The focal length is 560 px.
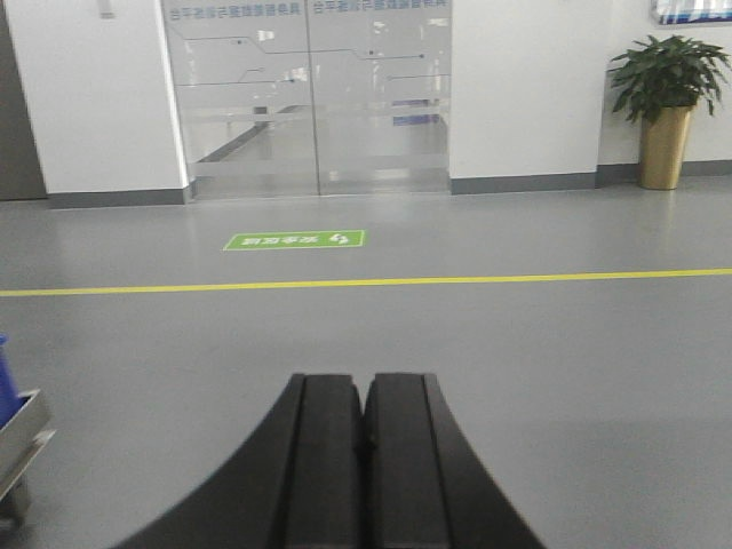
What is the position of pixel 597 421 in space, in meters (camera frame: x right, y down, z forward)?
(0.638, 0.458, 1.497)

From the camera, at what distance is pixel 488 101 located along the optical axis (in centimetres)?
353.3

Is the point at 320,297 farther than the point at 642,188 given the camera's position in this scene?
No

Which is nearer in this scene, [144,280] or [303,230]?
[144,280]

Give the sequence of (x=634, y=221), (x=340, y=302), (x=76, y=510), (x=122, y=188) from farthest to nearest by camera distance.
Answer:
(x=122, y=188) → (x=634, y=221) → (x=340, y=302) → (x=76, y=510)

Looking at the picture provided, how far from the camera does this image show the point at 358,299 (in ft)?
7.46

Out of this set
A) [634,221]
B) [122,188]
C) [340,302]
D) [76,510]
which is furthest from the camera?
[122,188]

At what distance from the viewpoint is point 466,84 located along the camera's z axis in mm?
3510

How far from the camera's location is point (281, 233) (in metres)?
3.13

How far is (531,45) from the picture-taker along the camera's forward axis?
11.222 feet

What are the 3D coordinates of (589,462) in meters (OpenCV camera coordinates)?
(0.560, 0.513, 1.359)

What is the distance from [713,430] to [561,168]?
2444 mm

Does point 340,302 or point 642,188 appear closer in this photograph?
point 340,302

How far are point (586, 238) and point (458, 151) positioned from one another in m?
1.11

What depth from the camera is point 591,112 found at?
139.15 inches

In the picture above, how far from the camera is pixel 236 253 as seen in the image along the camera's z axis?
2854 mm

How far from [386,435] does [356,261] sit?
8.394ft

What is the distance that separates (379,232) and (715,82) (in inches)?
86.53

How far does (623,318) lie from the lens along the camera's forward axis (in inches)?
79.58

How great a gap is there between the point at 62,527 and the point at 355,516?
1.44m

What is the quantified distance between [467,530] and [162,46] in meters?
3.81

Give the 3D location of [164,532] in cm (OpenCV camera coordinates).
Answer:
(-2.5, 3.8, 7.5)

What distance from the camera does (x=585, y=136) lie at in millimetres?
3581
